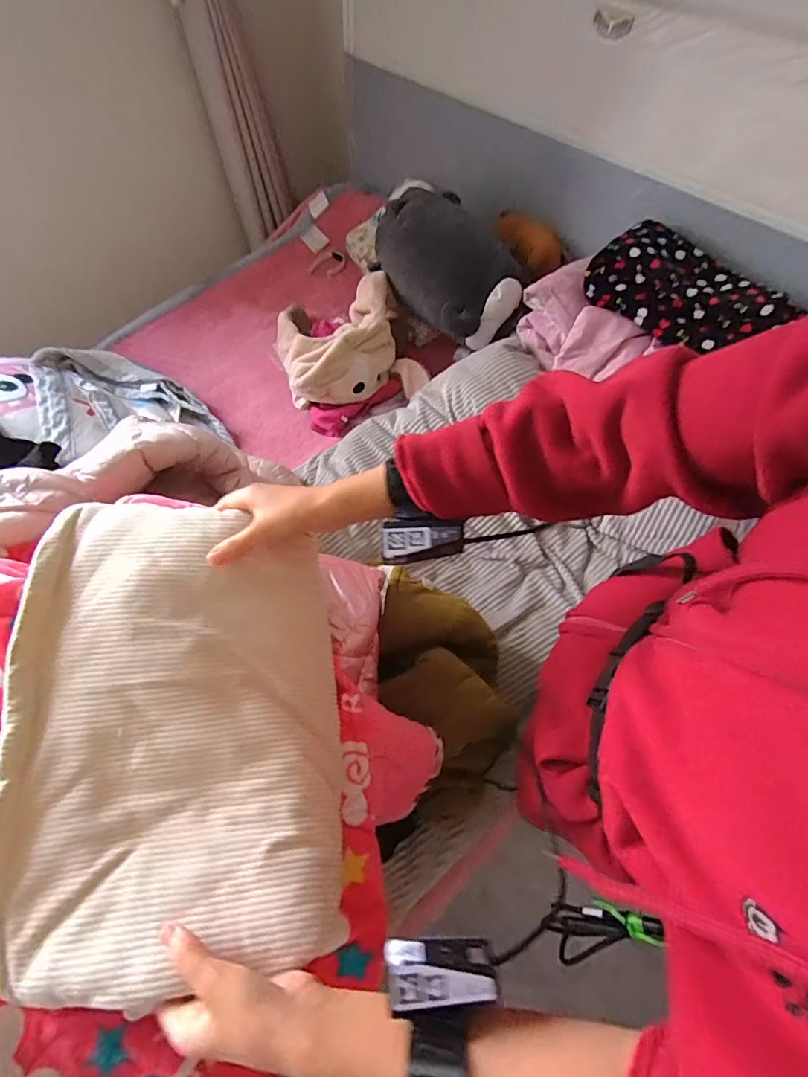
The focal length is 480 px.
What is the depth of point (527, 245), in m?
1.116
